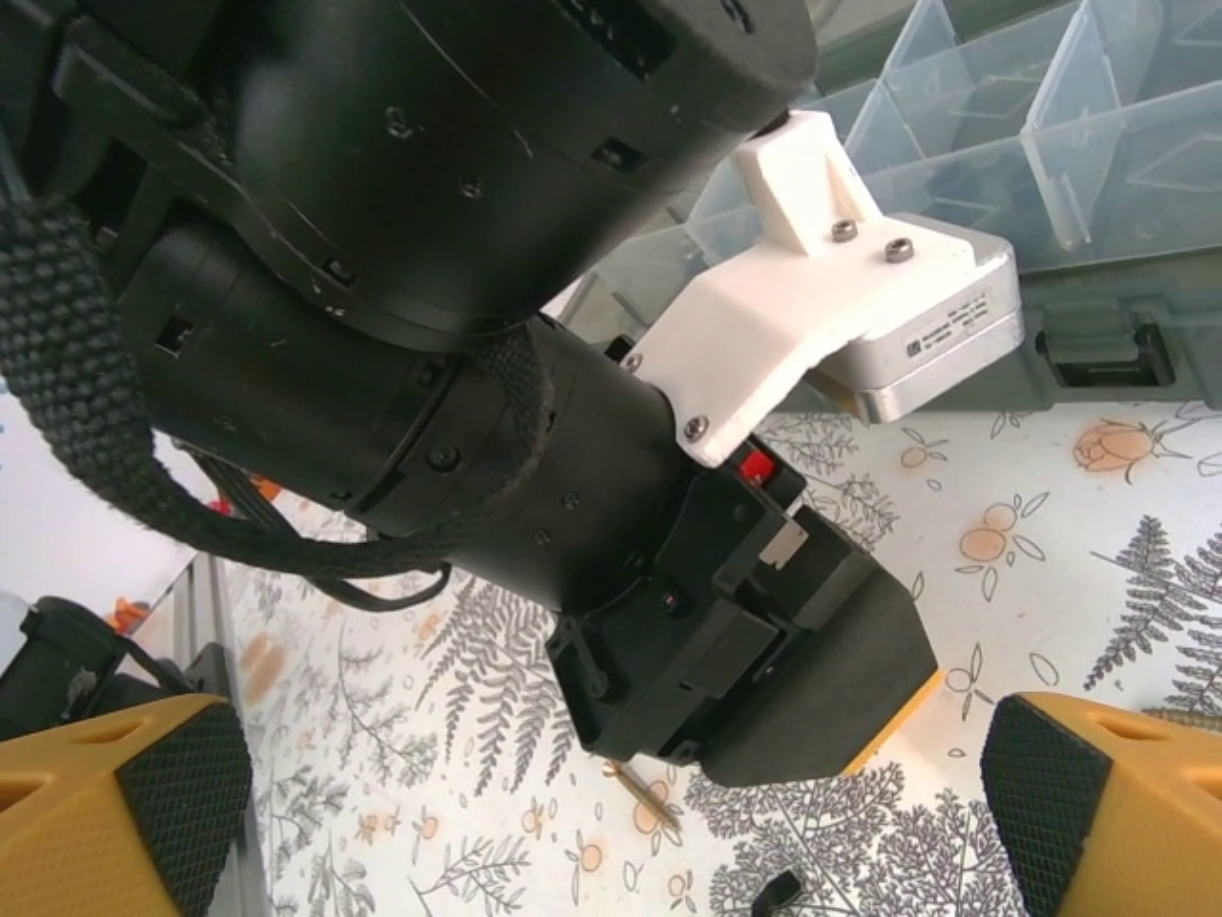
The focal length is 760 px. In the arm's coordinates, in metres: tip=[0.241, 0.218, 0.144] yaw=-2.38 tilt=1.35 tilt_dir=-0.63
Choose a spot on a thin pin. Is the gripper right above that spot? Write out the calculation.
Thin pin: pixel (650, 797)
Where the gripper would land: below the image
Error right in the image ≈ -0.087 m
Error up in the image ≈ 0.059 m
Image right, in the arm's axes = (cos(yaw), sin(yaw)) = (cos(-2.38), sin(-2.38)) = (-0.724, -0.690)
Image up, in the arm's axes = (-sin(yaw), cos(yaw)) = (0.690, -0.724)
Move = error right × image right + error up × image up = -0.087 × (-0.724, -0.690) + 0.059 × (0.690, -0.724) = (0.104, 0.017) m
Target = tip + move = (0.241, 0.218) + (0.104, 0.017) = (0.345, 0.235) m
Length of the move = √(0.104² + 0.017²) = 0.105 m
Lined up (within 0.02 m)? 0.105 ≥ 0.02, so no
